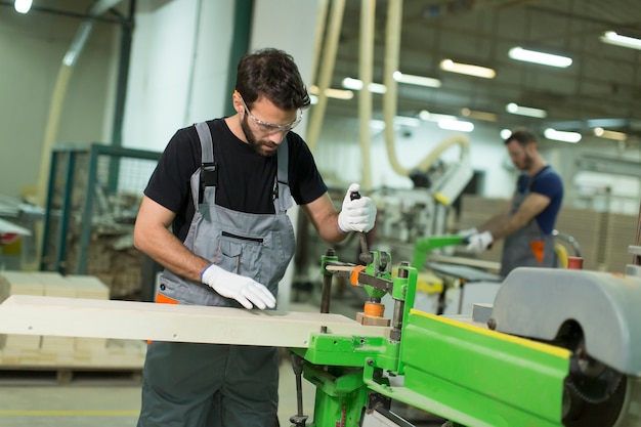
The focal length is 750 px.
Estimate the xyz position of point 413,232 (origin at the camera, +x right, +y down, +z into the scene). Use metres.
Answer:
(0.99, 0.21, 8.09)

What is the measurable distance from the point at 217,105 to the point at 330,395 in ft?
12.8

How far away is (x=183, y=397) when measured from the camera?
2.32m

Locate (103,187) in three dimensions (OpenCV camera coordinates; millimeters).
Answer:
(-1816, -215, 6324)

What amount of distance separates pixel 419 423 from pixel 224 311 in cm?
258

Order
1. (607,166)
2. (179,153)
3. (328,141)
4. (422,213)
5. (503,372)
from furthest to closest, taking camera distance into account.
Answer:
(328,141)
(607,166)
(422,213)
(179,153)
(503,372)

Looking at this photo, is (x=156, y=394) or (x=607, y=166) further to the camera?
(x=607, y=166)

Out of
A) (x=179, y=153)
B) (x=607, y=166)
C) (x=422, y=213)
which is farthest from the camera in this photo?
(x=607, y=166)

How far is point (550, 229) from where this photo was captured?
521 centimetres

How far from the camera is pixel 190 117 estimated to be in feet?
21.5

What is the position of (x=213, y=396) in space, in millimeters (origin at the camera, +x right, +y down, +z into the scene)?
(-348, 597, 2455)

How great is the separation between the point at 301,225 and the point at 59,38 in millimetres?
4149

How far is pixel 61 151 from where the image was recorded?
651cm

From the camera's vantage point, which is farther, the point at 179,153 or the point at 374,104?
the point at 374,104

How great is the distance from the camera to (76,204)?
6.36m

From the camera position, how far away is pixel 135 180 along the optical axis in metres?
6.67

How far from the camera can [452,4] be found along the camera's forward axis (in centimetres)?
984

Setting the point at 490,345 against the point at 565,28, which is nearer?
the point at 490,345

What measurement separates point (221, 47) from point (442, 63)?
815 centimetres

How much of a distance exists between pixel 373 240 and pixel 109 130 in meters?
4.23

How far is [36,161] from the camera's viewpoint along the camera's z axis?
394 inches

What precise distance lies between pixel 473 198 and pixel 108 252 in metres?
6.09

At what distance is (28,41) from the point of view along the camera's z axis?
9.72 meters
